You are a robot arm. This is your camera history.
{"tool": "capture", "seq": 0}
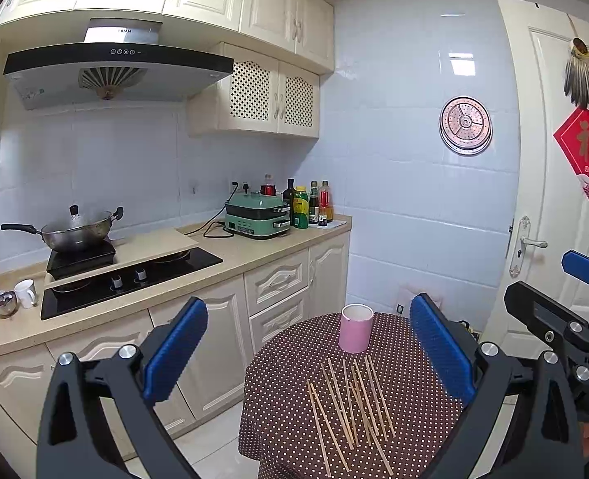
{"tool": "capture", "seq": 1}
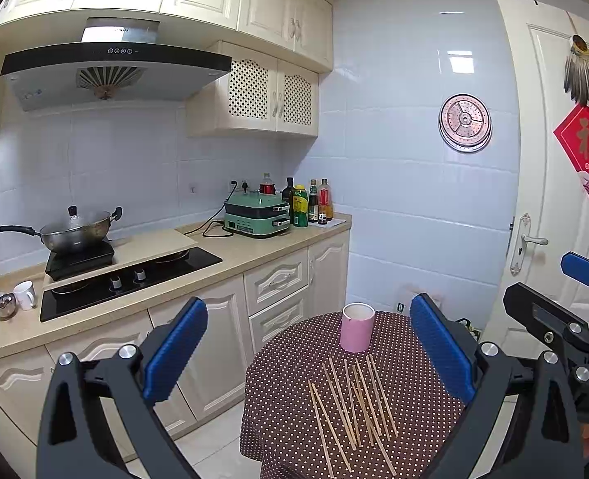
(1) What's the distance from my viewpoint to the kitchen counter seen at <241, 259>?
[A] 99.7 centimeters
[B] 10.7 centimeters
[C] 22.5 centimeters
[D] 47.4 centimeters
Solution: A
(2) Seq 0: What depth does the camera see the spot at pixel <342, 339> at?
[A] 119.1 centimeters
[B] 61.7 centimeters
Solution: B
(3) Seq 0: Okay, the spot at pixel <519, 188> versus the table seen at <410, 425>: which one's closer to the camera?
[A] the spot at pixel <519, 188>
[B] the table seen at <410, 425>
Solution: B
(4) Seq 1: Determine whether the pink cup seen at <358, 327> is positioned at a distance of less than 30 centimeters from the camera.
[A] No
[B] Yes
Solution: A
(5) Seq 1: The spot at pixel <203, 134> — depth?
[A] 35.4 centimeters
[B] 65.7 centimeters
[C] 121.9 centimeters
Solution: C
